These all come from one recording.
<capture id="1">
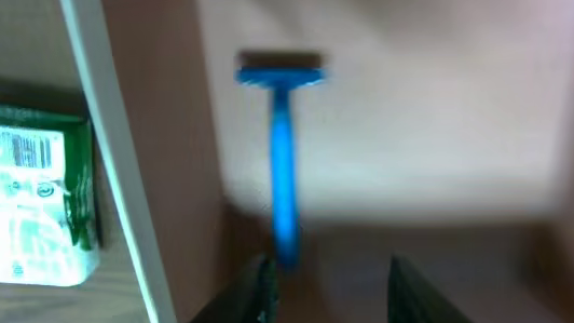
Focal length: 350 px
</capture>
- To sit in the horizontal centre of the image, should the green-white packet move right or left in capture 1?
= right
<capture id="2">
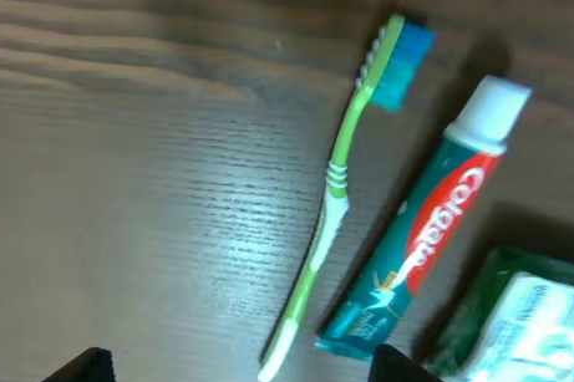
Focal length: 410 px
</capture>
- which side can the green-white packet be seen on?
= right
